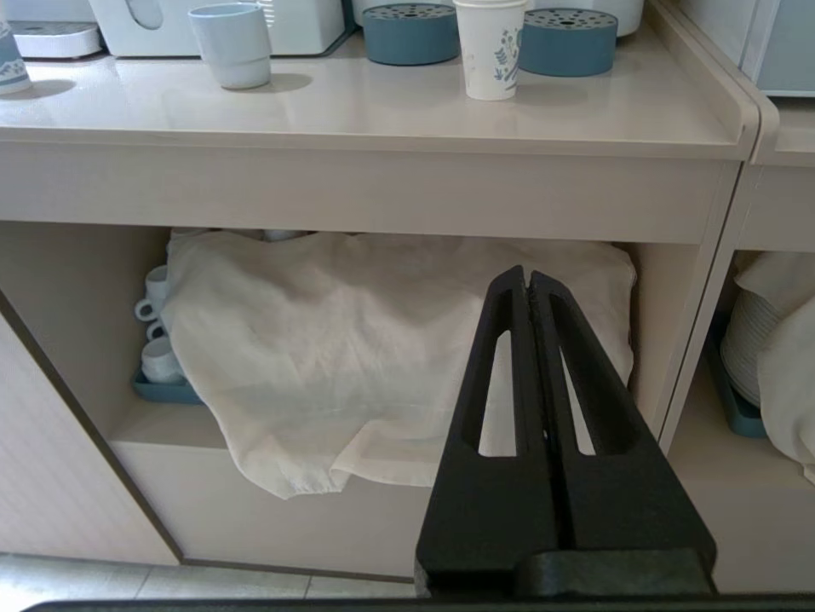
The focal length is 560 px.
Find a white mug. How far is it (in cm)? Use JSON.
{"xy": [147, 308], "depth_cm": 91.6}
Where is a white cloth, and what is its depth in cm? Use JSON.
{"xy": [321, 320], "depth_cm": 80.5}
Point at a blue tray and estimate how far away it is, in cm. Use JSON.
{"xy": [741, 412], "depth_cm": 84.4}
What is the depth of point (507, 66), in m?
0.551
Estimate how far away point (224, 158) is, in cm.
52.9
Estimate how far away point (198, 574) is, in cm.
108.9
